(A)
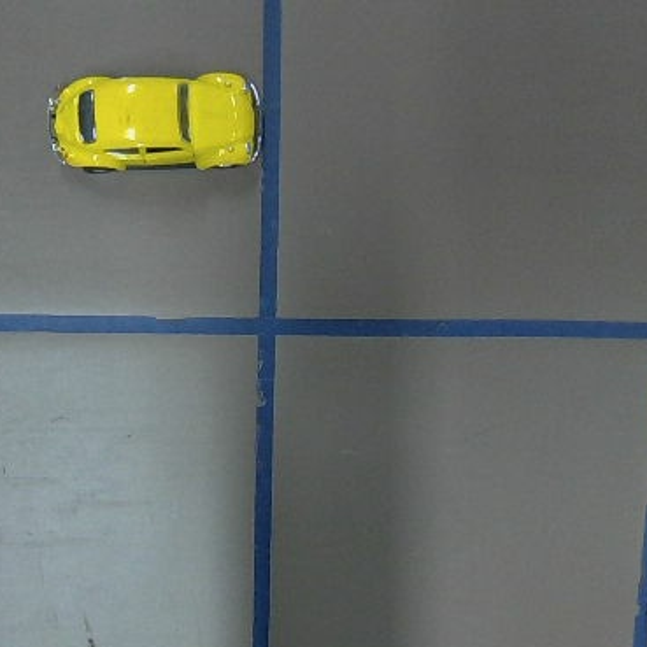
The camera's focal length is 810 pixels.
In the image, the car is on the left.
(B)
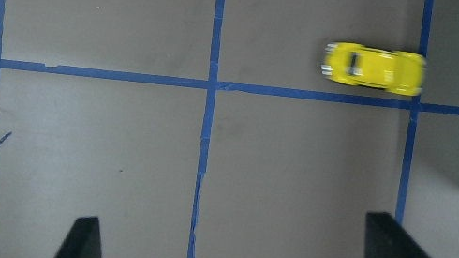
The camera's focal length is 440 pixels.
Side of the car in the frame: right.
